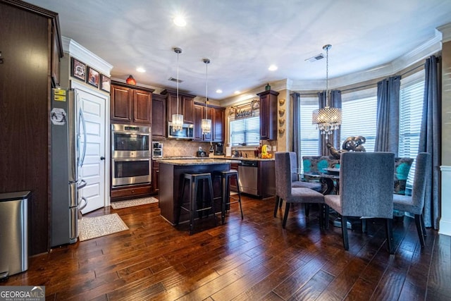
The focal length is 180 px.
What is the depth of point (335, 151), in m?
2.892
